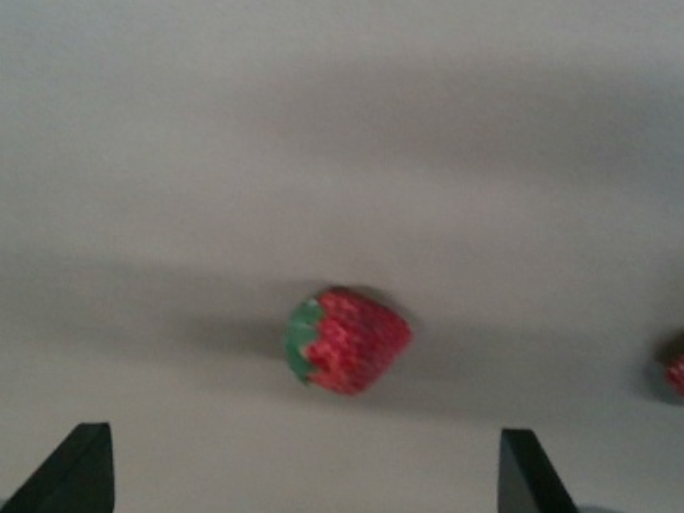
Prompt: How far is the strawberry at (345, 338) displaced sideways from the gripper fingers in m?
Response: right by 0.008

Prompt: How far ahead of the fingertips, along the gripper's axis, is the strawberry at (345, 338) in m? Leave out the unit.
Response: 0.041

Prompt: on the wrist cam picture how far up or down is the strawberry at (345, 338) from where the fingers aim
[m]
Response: up by 0.013

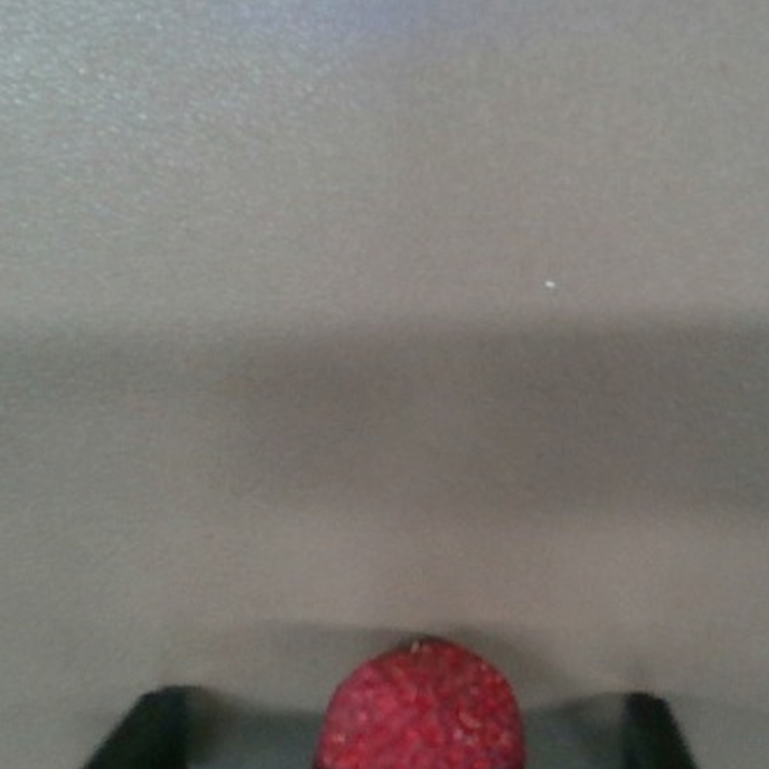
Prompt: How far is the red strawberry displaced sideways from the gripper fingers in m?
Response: right by 0.003

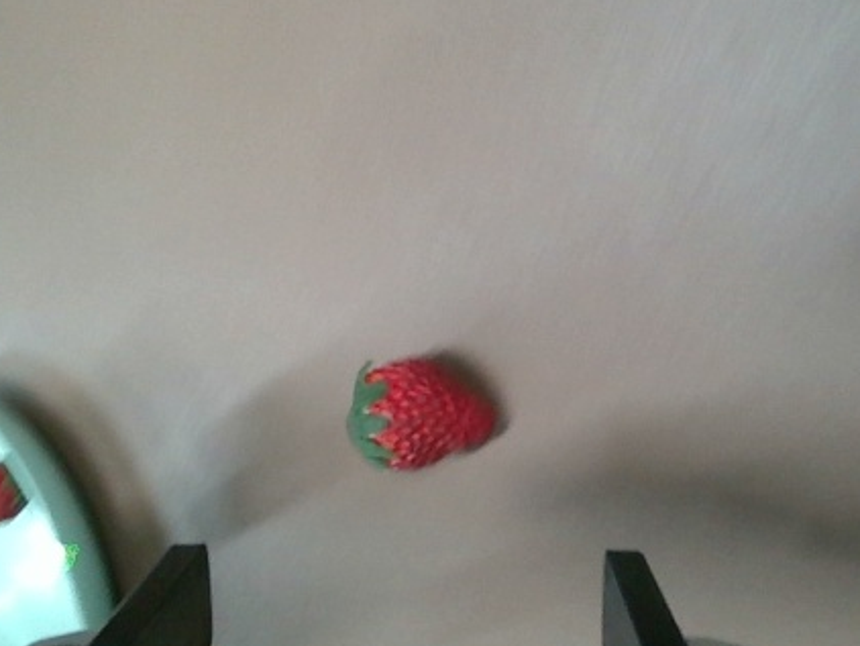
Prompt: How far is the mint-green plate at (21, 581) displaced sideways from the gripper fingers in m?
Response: left by 0.225

